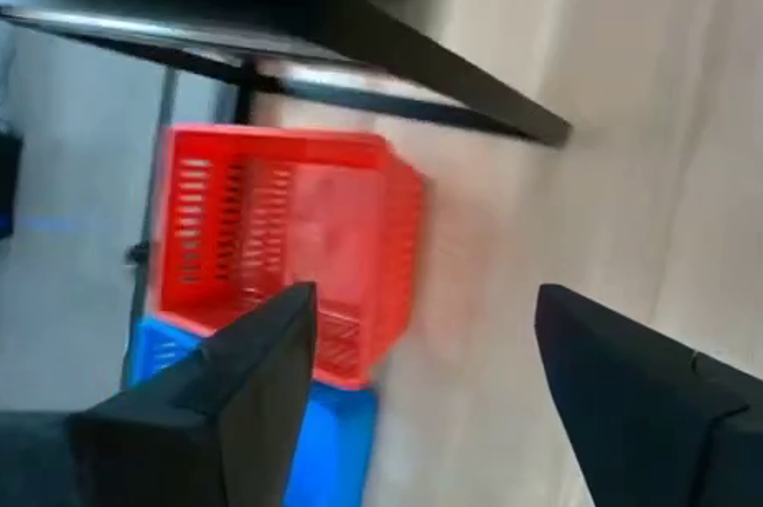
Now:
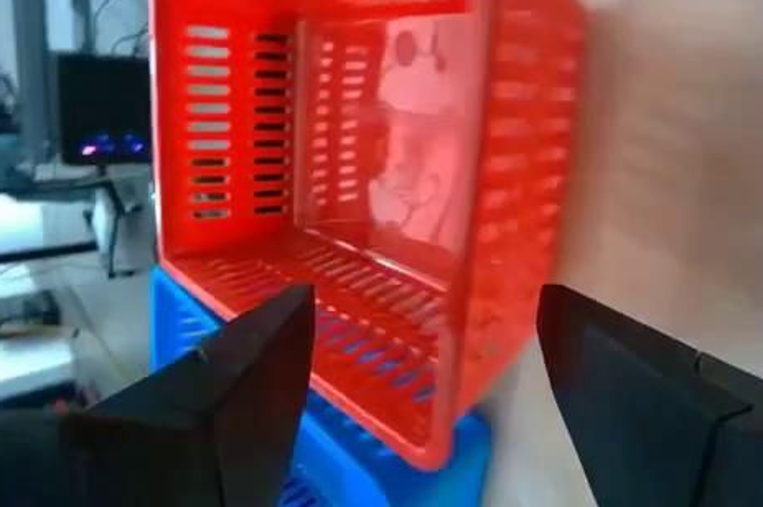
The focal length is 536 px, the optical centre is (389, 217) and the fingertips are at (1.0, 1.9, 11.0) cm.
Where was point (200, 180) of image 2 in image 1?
[186, 256]
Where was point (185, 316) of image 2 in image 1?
[166, 342]
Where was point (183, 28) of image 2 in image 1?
[184, 160]
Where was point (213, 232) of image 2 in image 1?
[192, 291]
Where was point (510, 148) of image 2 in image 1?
[391, 241]
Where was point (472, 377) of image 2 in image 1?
[377, 349]
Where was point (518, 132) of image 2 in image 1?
[394, 234]
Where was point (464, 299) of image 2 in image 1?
[376, 308]
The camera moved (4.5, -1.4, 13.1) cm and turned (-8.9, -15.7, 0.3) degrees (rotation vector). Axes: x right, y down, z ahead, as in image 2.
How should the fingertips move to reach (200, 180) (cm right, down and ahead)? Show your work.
Match in image 1: (186, 256)
Lens distortion: small
Without the rotation = (186, 256) rotated by (8.9, 15.7, -0.3) degrees = (342, 173)
Shift in x = 342 - 200 = 142 px
Pixels from centre = 342 - 389 = -47 px
Depth = (focal length · move right - pixels from centre · move ahead) / shift = (536 · 4.5 - (-47) · 13.1) / 142 = (2412 - (-615.7)) / 142 = 3027.7 / 142 = 21.3 cm
Right of the camera = (x - centre x) · depth / focal length = (200 - 389) · 21.3 / 536 = -7.5 cm
Down from the camera = (y - centre y) · depth / focal length = (180 - 217) · 21.3 / 536 = -1.5 cm
From the fingertips = (right, down, depth) - fingertips = (-7.5, -1.5, 21.3) - (1.0, 1.9, 11.0) = (-8.5, -3.4, 10.3) cm
Between the fingers? no
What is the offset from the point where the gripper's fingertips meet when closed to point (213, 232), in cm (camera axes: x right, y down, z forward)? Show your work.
Match in image 1: (192, 291)
Lens distortion: small
Without the rotation = (192, 291) rotated by (8.9, 15.7, -0.3) degrees = (348, 206)
Shift in x = 348 - 213 = 135 px
Pixels from centre = 348 - 389 = -41 px
Depth = (focal length · move right - pixels from centre · move ahead) / shift = (536 · 4.5 - (-41) · 13.1) / 135 = (2412 - (-537.1)) / 135 = 2949.1 / 135 = 21.8 cm
Right of the camera = (x - centre x) · depth / focal length = (213 - 389) · 21.8 / 536 = -7.2 cm
Down from the camera = (y - centre y) · depth / focal length = (232 - 217) · 21.8 / 536 = 0.6 cm
From the fingertips = (right, down, depth) - fingertips = (-7.2, 0.6, 21.8) - (1.0, 1.9, 11.0) = (-8.2, -1.3, 10.8) cm
Between the fingers? no
